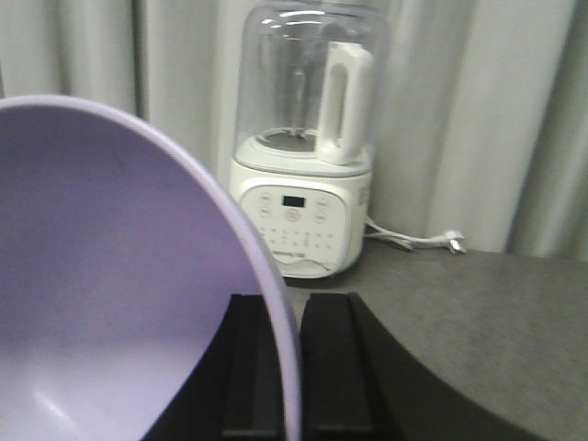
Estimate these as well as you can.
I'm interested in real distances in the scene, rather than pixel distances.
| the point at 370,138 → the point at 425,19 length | 20.7 centimetres |
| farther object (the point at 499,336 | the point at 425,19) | The point at 425,19 |
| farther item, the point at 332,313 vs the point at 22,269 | The point at 22,269 |
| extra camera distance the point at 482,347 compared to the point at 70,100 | 44.2 centimetres |
